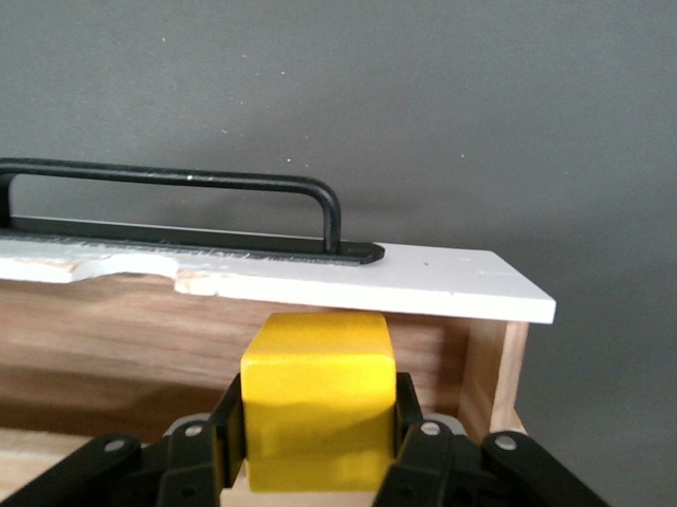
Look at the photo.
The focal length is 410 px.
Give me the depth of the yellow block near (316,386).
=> 13.0 cm
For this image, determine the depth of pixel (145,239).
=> 18.5 cm
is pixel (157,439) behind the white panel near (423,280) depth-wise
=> Yes
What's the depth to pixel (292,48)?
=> 30.1 cm
